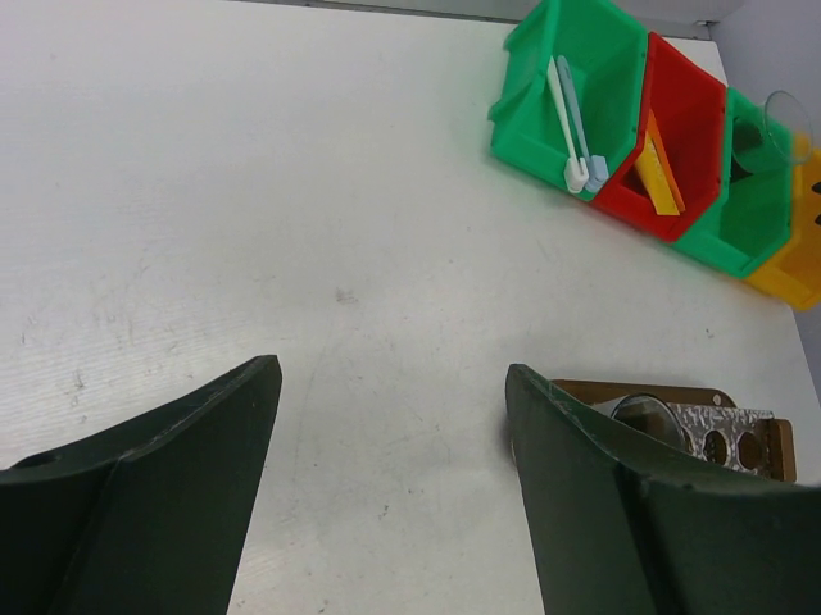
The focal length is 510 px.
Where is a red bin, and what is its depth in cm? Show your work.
Position in the image: (688, 99)
Edges: (647, 232), (703, 71)
Size in the image = √((703 − 647)² + (232 − 71)²) = 170 px
Actual size ≈ 18.3 cm
Depth = focal length × actual size ÷ size in the image = 510 × 18.3 ÷ 170 = 54.9 cm
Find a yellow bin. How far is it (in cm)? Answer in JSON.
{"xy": [788, 276], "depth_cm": 61.0}
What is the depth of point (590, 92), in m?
0.548
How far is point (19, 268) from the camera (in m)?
0.321
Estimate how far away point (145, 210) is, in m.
0.357
